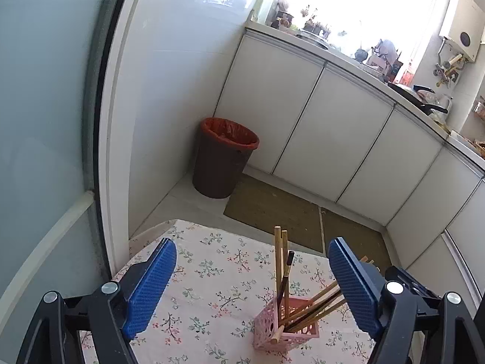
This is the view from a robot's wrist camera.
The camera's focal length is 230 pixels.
[INFO] estimated width of the red-lined trash bin (centimeters): 21.1
[INFO] further back: the pink lattice holder or the red-lined trash bin: red-lined trash bin
[INFO] the red-lined trash bin length estimate (centimeters): 36.0
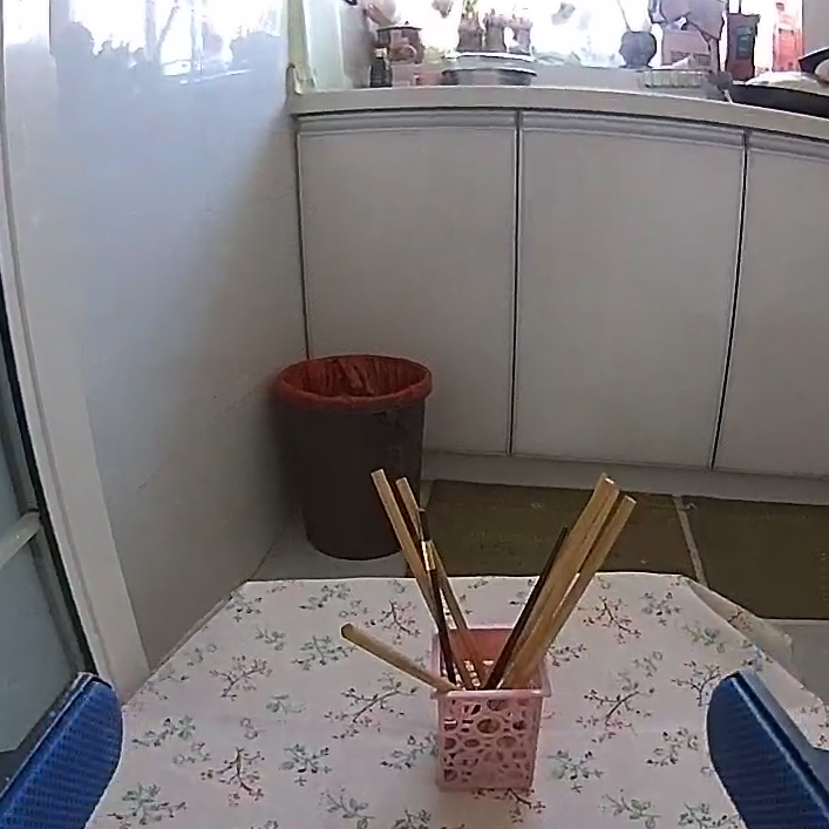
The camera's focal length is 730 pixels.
[INFO] further back: the red-lined trash bin or the pink lattice holder: red-lined trash bin
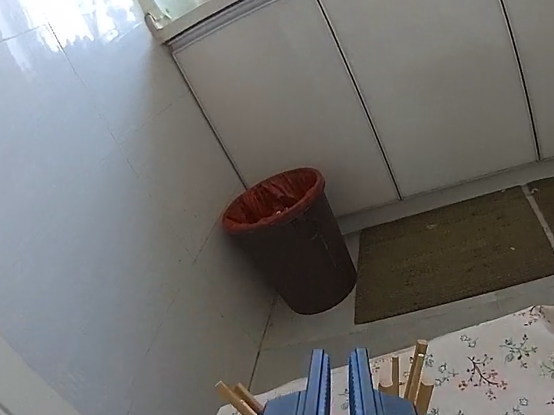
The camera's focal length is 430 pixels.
[INFO] further back: the bin or the floral cloth: bin
